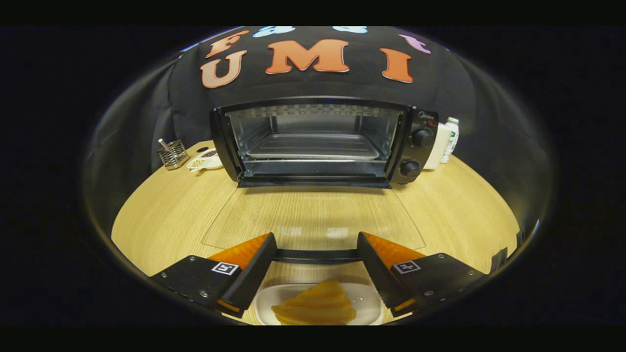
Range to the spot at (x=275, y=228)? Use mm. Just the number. 215
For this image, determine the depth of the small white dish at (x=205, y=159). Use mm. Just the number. 401
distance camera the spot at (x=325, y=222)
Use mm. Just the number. 226
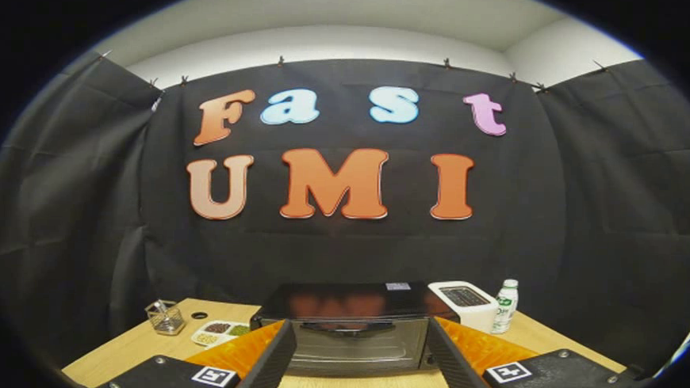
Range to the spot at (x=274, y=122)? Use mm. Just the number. 906
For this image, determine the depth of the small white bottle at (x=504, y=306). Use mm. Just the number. 465
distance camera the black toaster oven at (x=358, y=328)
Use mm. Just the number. 366
